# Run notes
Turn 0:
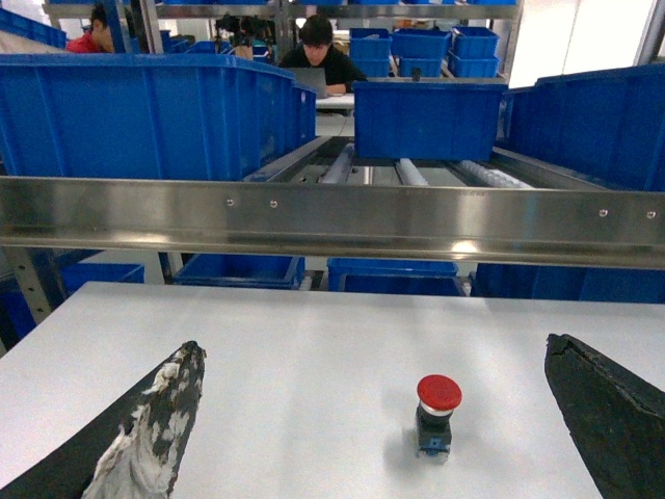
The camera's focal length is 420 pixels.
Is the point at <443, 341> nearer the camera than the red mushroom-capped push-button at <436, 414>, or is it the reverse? The red mushroom-capped push-button at <436, 414>.
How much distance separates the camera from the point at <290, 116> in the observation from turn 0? 90.5 cm.
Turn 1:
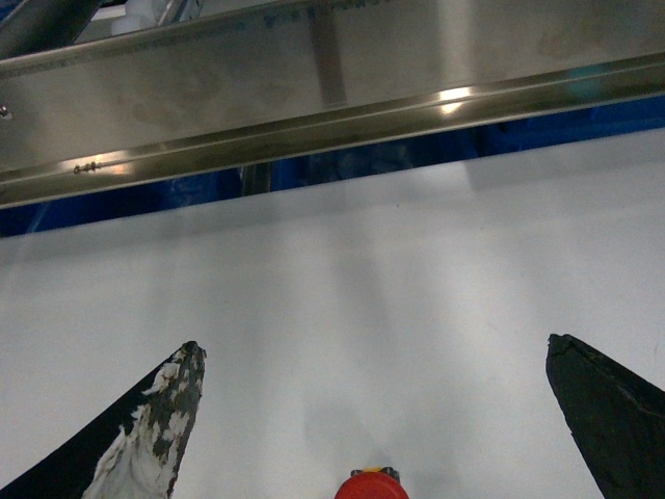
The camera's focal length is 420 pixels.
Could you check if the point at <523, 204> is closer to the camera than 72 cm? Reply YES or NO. YES.
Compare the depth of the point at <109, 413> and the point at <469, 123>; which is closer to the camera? The point at <109, 413>.
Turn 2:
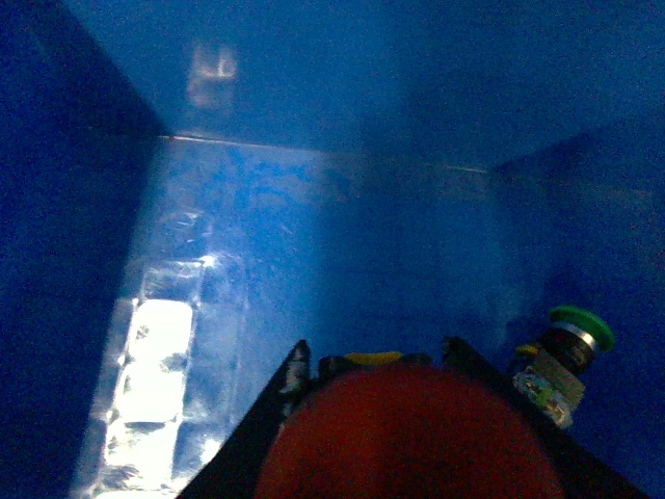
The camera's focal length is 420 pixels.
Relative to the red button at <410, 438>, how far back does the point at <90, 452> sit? 13.4 cm.
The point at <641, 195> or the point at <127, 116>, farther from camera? The point at <641, 195>.
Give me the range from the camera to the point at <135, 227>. 23.3 cm.
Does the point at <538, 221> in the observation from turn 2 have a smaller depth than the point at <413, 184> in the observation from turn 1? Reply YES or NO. YES.
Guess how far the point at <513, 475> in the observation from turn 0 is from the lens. 36.9 cm.
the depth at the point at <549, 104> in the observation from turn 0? 86.2 cm.
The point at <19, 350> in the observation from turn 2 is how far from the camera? 20.2 cm.
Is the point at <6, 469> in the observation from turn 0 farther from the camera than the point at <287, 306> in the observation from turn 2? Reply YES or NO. YES.
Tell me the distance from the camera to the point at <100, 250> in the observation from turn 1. 37.7 cm.
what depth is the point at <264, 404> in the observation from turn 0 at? 43.8 cm.
